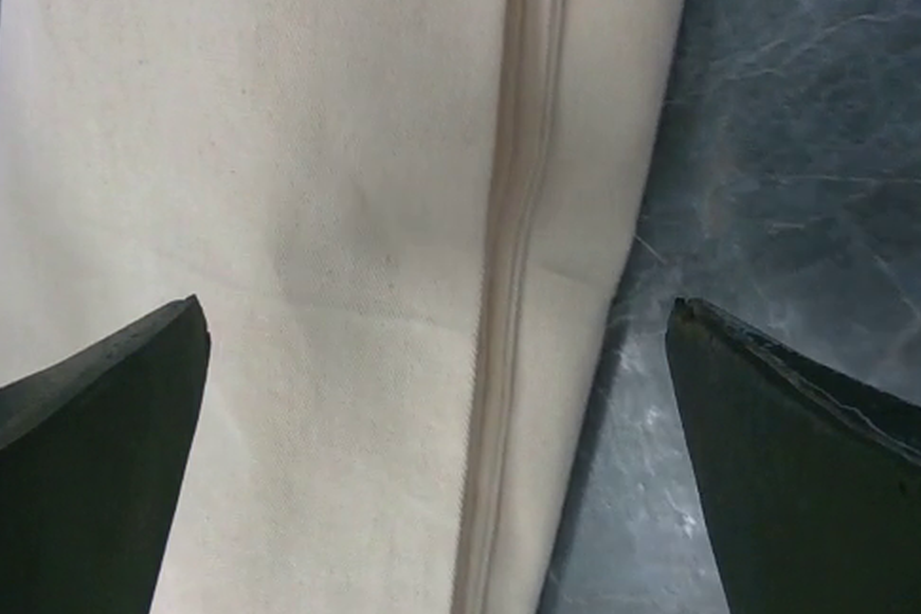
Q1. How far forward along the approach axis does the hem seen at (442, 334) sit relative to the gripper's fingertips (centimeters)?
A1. 1.0 cm

